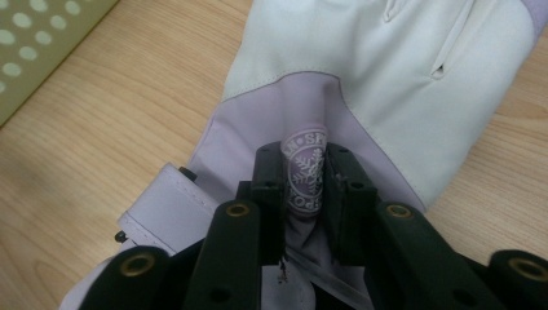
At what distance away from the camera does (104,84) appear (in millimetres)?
203

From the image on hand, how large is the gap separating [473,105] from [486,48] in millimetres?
19

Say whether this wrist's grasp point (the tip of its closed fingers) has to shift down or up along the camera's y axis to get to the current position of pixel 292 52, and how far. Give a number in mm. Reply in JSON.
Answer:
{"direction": "up", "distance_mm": 43}

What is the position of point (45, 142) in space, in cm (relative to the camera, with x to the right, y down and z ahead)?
(-15.7, -0.8, 19.3)

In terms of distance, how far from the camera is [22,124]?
0.655 ft

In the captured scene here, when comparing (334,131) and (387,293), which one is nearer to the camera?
(387,293)

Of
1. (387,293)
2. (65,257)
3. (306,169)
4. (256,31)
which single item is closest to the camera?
(387,293)

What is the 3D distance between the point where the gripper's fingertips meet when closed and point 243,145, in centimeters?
2.5

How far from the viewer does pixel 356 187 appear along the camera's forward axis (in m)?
0.076

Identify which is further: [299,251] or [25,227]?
[25,227]

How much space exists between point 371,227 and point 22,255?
0.671ft

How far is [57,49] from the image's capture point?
20.6cm

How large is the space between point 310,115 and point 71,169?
0.563 ft

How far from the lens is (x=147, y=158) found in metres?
0.179

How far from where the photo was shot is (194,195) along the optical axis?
93 mm

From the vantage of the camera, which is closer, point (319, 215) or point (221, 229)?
point (221, 229)

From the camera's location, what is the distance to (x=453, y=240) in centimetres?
14.1

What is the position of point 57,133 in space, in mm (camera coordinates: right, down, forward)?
(-150, -15, 194)

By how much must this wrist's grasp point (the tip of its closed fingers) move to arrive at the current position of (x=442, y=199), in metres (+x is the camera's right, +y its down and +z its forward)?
(0.081, 0.017, 0.035)

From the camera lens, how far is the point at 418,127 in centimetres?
10.2

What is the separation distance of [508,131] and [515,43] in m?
0.081

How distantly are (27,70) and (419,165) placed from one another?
253 millimetres

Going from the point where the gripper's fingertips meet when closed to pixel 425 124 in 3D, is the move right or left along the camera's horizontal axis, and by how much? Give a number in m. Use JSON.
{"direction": "right", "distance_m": 0.046}

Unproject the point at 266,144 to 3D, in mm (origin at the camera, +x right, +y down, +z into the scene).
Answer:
(-2, -4, 106)

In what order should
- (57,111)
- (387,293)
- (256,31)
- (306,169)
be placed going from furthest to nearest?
(57,111)
(256,31)
(306,169)
(387,293)

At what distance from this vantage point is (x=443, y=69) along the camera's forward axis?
0.328 ft

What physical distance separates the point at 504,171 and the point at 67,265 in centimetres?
25.0
